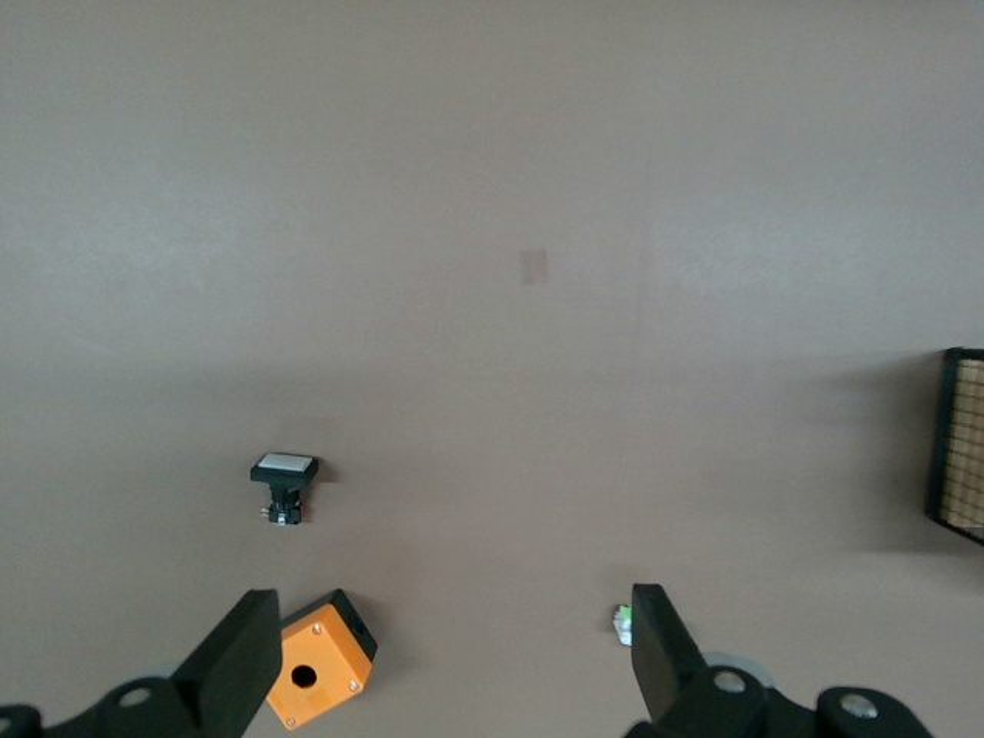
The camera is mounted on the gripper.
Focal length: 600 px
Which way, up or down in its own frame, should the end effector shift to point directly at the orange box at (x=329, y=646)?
down

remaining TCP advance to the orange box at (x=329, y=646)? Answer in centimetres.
31.5 centimetres

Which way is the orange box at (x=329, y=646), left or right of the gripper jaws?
left

